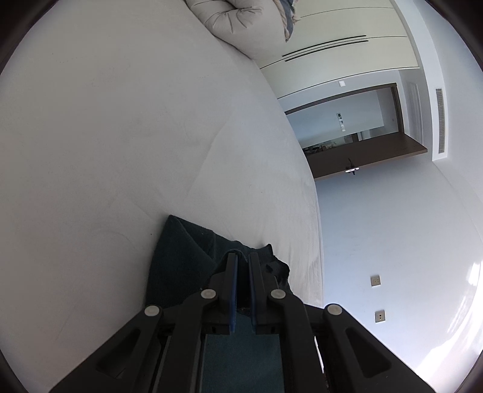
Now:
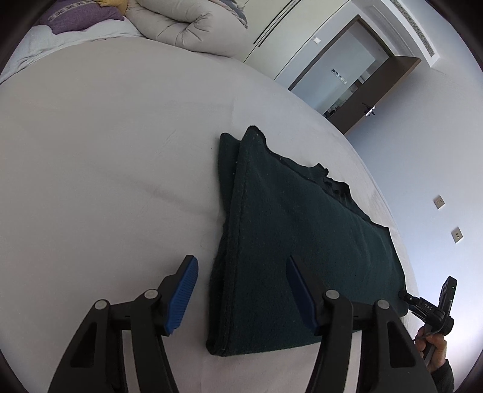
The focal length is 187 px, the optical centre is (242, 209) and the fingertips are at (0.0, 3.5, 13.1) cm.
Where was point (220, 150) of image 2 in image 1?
[159, 240]
